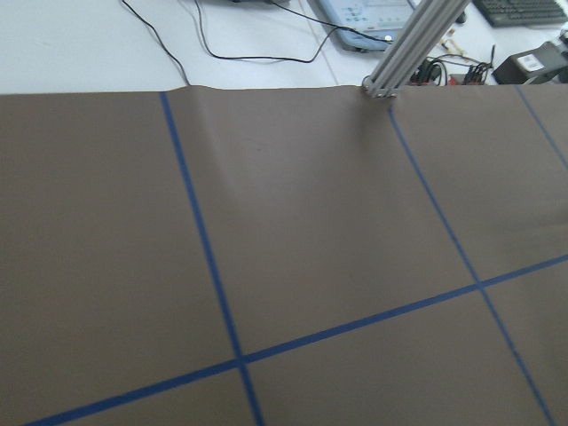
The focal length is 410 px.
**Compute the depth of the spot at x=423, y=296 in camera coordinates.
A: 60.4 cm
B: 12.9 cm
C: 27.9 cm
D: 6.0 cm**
A: 60.4 cm

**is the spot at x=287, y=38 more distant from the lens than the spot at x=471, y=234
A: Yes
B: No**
A: Yes

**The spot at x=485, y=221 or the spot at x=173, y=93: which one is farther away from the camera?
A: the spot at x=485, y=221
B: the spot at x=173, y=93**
A: the spot at x=485, y=221

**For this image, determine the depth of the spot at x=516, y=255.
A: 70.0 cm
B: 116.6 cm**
A: 70.0 cm

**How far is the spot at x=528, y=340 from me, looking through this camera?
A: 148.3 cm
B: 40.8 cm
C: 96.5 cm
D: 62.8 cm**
D: 62.8 cm

